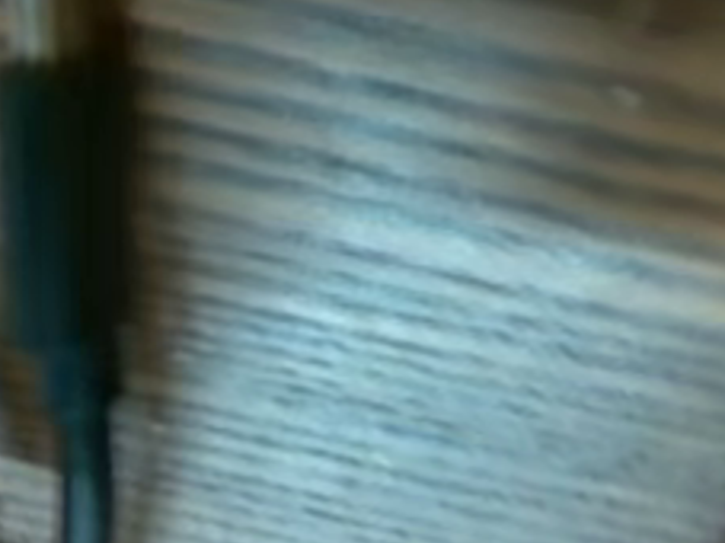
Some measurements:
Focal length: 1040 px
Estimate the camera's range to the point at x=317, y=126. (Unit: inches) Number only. 3.1
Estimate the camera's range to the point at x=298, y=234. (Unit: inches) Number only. 3.3
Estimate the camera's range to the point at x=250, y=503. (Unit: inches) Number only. 4.2
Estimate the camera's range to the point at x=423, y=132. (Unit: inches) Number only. 3.0
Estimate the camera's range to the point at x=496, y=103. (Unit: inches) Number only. 2.9
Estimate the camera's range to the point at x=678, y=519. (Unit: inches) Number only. 3.9
